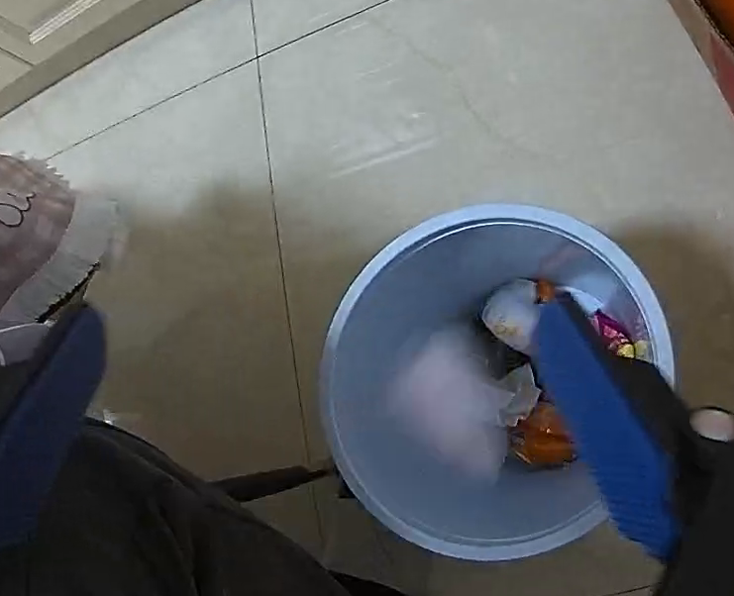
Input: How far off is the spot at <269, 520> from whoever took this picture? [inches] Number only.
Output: 29.8
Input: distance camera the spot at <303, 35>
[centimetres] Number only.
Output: 81.8
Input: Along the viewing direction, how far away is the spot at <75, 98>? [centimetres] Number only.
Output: 101.9
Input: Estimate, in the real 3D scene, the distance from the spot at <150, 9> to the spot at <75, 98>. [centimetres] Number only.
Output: 25.4
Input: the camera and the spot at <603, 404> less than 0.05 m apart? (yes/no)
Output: No
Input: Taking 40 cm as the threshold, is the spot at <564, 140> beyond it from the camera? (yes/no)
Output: Yes
